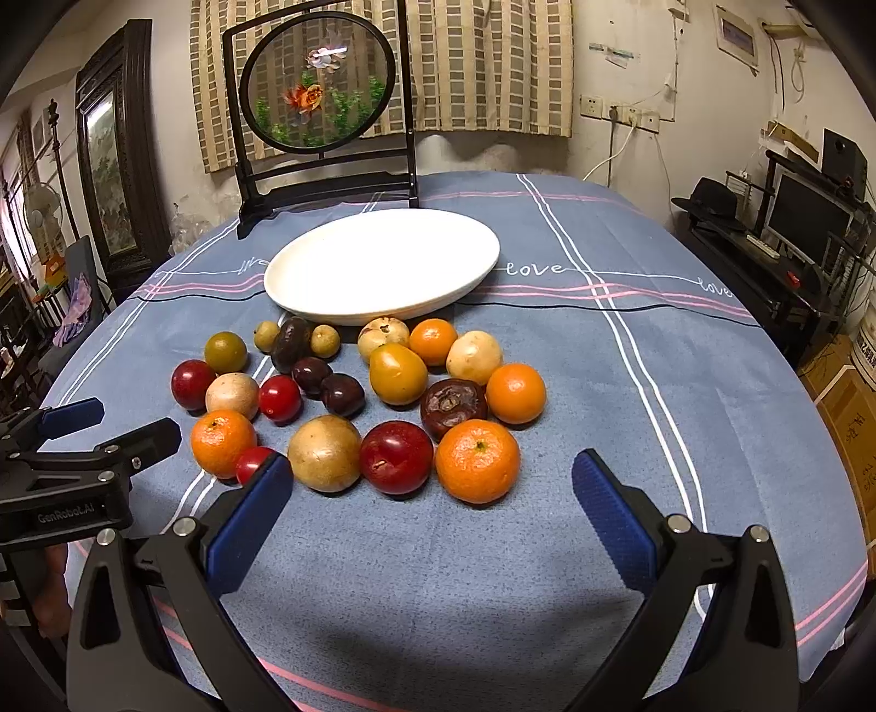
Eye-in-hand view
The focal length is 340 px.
For the black-framed round goldfish screen to have a larger x coordinate than the orange mandarin seen at column 478, row 461, which way must the x-axis increase across the image: right or left?
left
Placing cropped thumbnails of the orange mandarin seen at column 478, row 461 and the black-framed round goldfish screen side by side in their original left-to-right order, which would be at the left end, the orange mandarin seen at column 478, row 461 or the black-framed round goldfish screen?
the black-framed round goldfish screen
When painting this scene from back to front, would the red plum be painted after the black-framed round goldfish screen?
yes
